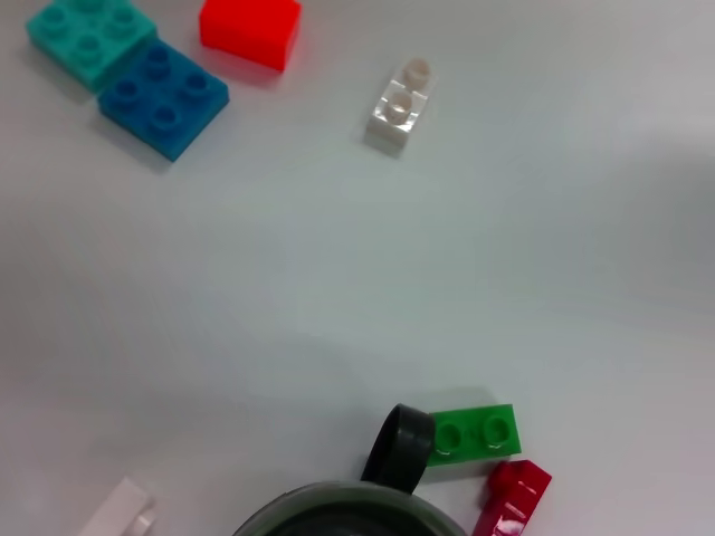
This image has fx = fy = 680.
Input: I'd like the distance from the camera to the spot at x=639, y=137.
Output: 0.265m.
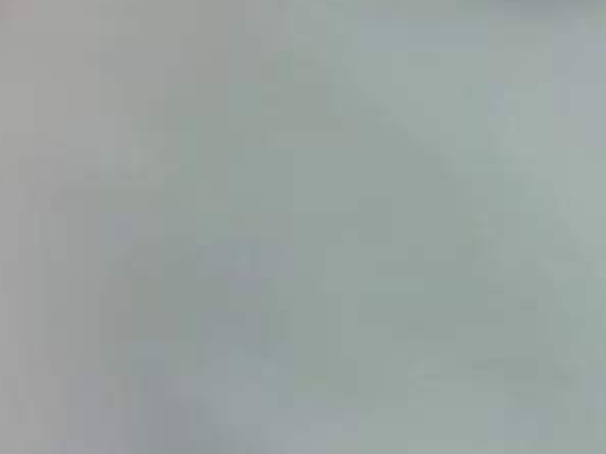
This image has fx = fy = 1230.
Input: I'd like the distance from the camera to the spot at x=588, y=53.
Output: 0.274m.
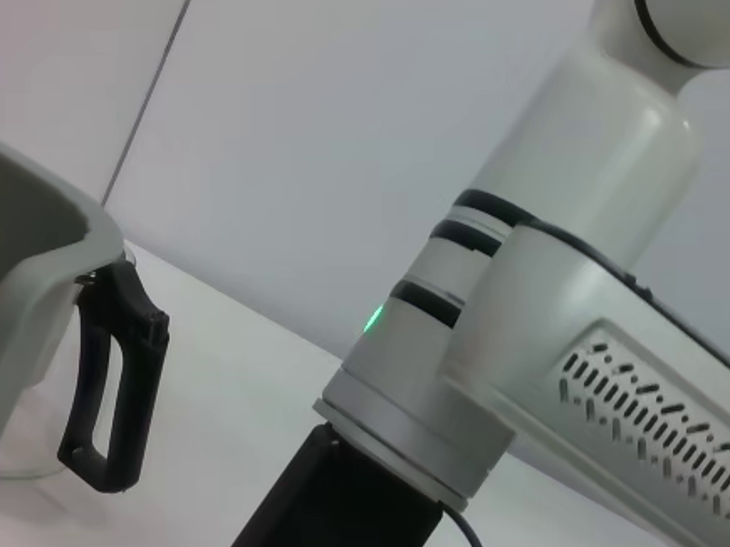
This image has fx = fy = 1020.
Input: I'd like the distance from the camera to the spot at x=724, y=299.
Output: 0.858m.
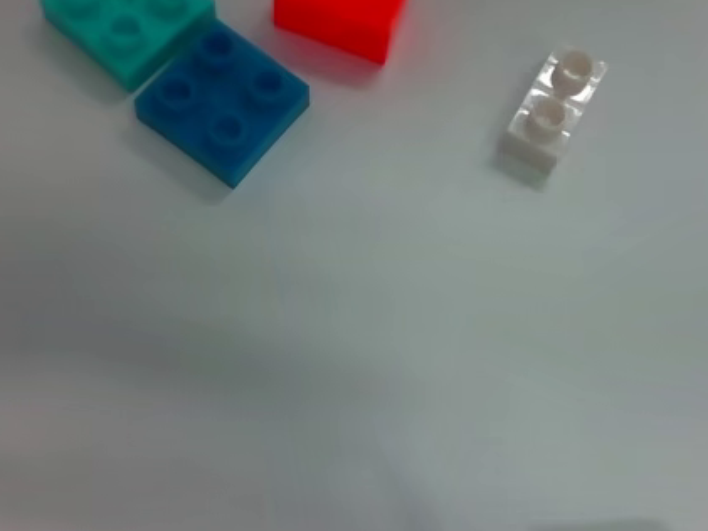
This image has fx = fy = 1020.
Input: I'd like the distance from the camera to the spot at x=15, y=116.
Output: 0.262m.
